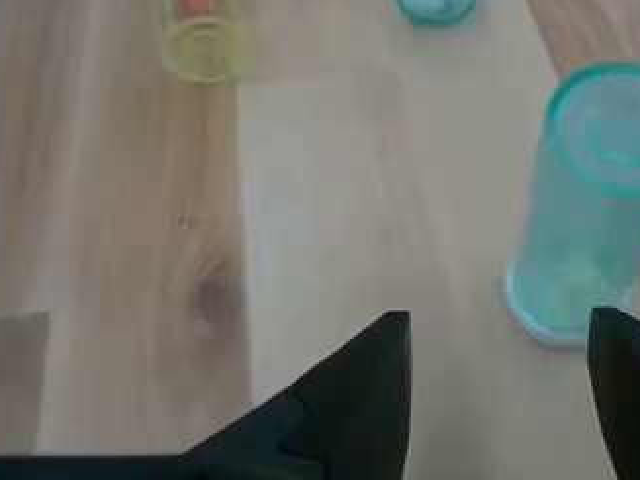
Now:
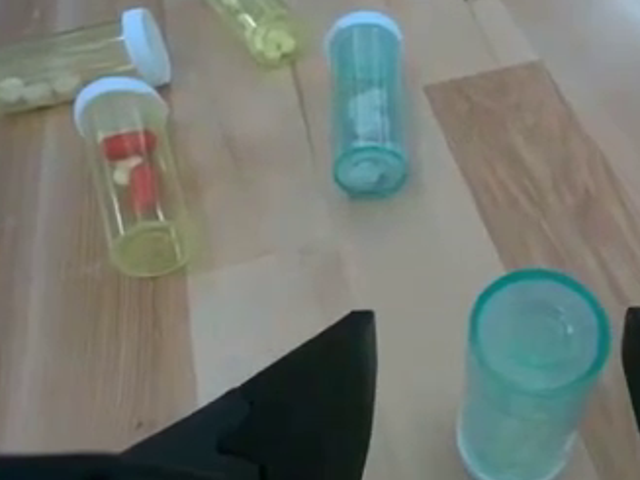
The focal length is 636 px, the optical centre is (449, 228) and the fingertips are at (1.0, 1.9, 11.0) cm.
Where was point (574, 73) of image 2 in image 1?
out of view
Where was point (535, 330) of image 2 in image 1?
[623, 123]
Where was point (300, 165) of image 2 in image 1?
out of view
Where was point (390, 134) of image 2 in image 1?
out of view
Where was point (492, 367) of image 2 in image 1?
[573, 162]
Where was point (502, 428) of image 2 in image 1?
[573, 240]
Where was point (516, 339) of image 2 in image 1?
[601, 132]
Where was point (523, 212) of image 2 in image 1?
[594, 52]
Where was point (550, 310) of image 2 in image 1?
out of view
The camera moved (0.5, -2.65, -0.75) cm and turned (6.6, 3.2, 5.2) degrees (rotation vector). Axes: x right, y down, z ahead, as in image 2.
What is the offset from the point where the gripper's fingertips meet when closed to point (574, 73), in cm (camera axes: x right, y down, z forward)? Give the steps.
In image 1: out of view, so can't triangulate
Depth by eye ≈ 23.1 cm
Right of the camera = (x - centre x) × depth / focal length = (574 - 449) × 23.1 / 636 = 4.5 cm
Down from the camera = (y - centre y) × depth / focal length = (73 - 228) × 23.1 / 636 = -5.6 cm
From the fingertips = (right, down, depth) - fingertips = (4.5, -5.6, 23.1) - (1.0, 1.9, 11.0) = (3.5, -7.5, 12.1) cm
Would closing now pinch that exact spot? no
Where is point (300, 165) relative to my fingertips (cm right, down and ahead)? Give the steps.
In image 1: out of view, so can't triangulate
Depth by eye ≈ 20.7 cm
Right of the camera = (x - centre x) × depth / focal length = (300 - 449) × 20.7 / 636 = -4.8 cm
Down from the camera = (y - centre y) × depth / focal length = (165 - 228) × 20.7 / 636 = -2.1 cm
From the fingertips = (right, down, depth) - fingertips = (-4.8, -2.1, 20.7) - (1.0, 1.9, 11.0) = (-5.8, -4.0, 9.7) cm
Would closing now pinch that exact spot? no
